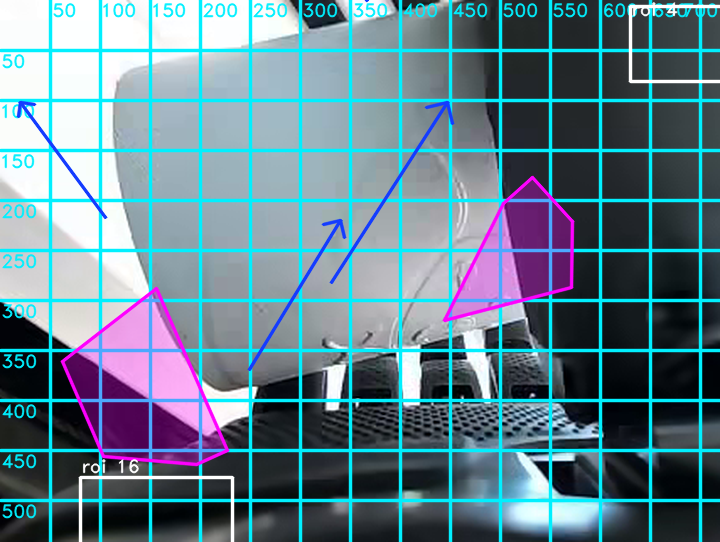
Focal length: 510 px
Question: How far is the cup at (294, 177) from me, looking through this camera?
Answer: 9cm

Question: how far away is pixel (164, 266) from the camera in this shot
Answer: 9cm

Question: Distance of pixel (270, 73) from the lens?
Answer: 9cm

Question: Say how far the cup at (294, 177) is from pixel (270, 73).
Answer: 2cm

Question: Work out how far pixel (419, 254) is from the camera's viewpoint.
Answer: 9cm

